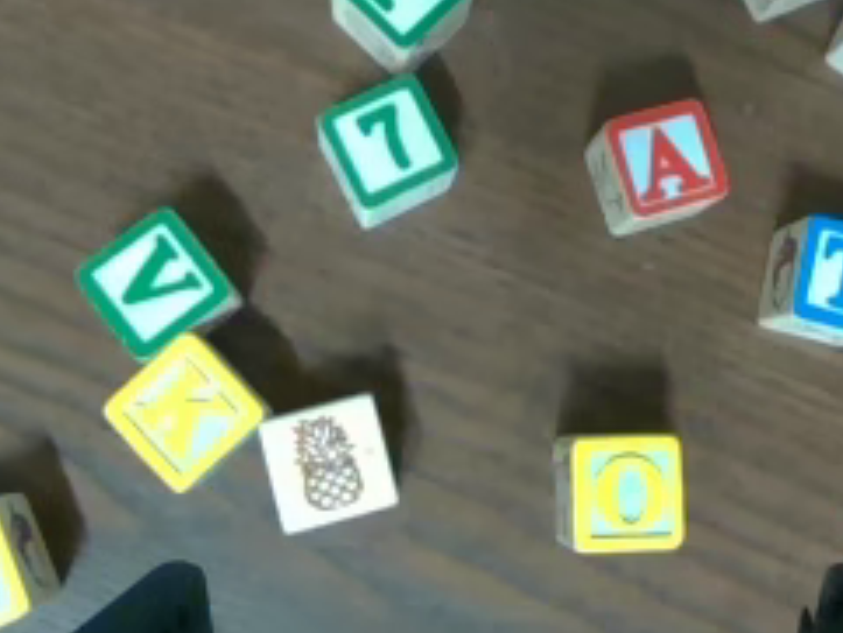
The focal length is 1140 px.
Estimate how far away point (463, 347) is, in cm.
33.3
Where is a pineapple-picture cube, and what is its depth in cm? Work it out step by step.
Position in the image: (327, 452)
Endpoints: (272, 479), (387, 448)
Size in pixels = √((387 - 272)² + (479 - 448)²) = 119 px
Actual size ≈ 3.0 cm
Depth = focal length · actual size / size in pixels = 1140 · 3.0 / 119 = 28.7 cm
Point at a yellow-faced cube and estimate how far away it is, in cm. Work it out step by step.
Position in the image: (187, 414)
Endpoints: (143, 367), (226, 457)
Size in pixels = √((226 - 143)² + (457 - 367)²) = 122 px
Actual size ≈ 3.1 cm
Depth = focal length · actual size / size in pixels = 1140 · 3.1 / 122 = 29.0 cm
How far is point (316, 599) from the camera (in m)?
0.32
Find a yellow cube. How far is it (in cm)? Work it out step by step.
Position in the image: (620, 491)
Endpoints: (557, 493), (683, 493)
Size in pixels = 683 - 557 = 126 px
Actual size ≈ 3.4 cm
Depth = focal length · actual size / size in pixels = 1140 · 3.4 / 126 = 30.8 cm
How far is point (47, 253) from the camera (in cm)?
32.3
